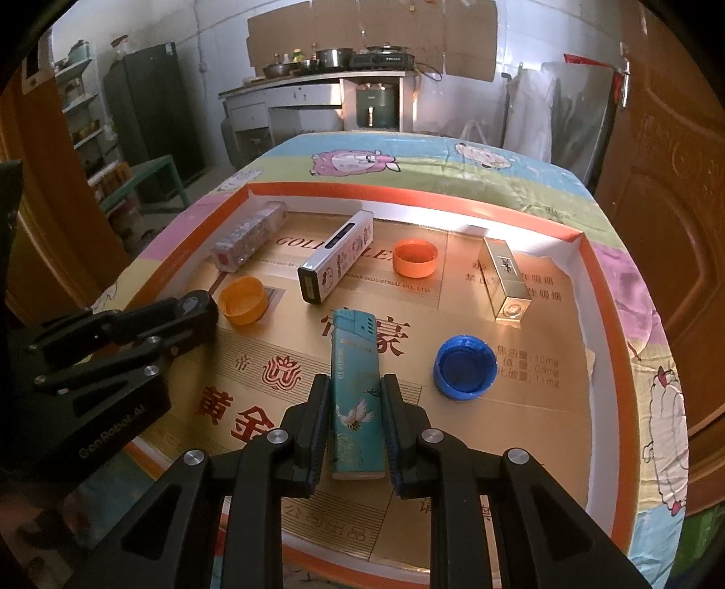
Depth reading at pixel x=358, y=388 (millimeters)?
118 millimetres
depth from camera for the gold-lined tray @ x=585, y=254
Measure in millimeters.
154 millimetres
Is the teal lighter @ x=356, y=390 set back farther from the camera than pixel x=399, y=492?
yes
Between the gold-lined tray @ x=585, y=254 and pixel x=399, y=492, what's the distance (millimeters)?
204 millimetres
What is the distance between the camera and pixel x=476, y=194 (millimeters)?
257 millimetres
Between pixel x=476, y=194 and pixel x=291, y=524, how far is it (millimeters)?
312 millimetres
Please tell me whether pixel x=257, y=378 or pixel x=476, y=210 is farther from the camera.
pixel x=476, y=210
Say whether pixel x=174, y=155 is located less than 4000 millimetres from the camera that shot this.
yes
